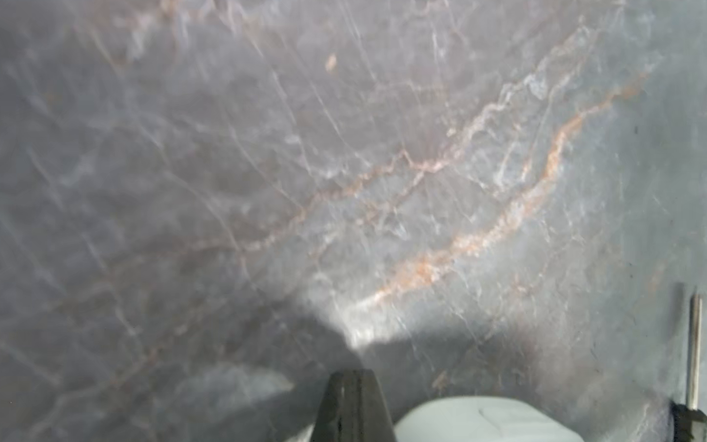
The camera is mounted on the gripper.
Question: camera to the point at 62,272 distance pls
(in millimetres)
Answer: 66

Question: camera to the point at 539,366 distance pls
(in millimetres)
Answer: 144

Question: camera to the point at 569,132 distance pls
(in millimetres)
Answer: 135

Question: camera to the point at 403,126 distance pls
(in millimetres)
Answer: 99

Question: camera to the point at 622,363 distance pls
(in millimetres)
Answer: 178

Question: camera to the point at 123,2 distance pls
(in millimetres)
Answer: 65

